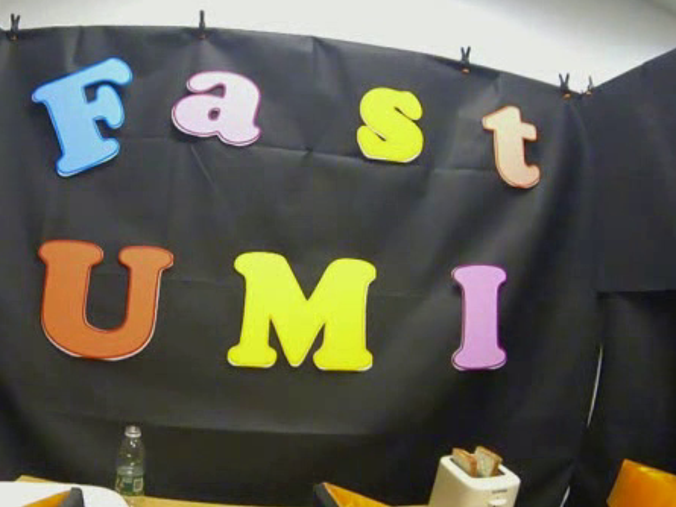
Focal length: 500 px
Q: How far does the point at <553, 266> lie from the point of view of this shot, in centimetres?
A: 112.1 centimetres
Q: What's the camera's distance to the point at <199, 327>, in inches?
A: 38.8 inches
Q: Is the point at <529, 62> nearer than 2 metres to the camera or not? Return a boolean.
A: true
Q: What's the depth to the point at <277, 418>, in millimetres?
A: 981 millimetres
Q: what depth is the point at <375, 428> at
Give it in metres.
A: 1.023 metres
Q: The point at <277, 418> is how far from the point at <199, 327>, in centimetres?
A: 28.2 centimetres
